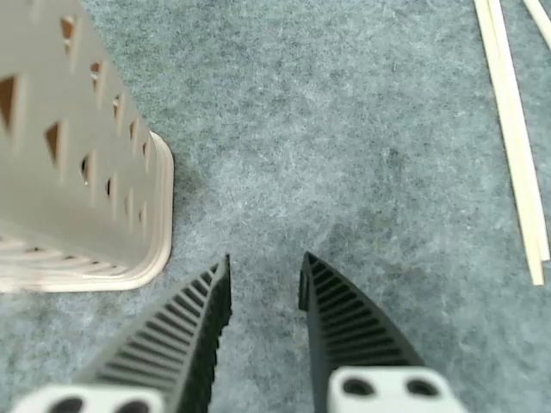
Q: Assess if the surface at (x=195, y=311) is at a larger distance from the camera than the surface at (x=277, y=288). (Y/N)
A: N
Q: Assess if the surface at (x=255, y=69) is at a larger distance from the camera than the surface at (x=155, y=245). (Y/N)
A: Y
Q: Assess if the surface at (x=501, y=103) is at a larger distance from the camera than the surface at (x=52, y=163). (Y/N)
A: Y
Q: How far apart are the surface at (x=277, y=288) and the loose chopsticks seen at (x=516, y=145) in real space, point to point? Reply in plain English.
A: From the surface at (x=277, y=288) to the loose chopsticks seen at (x=516, y=145) it is 12.3 centimetres.
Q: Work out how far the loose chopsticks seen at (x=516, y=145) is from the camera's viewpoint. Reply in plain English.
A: The depth of the loose chopsticks seen at (x=516, y=145) is 17.3 centimetres.
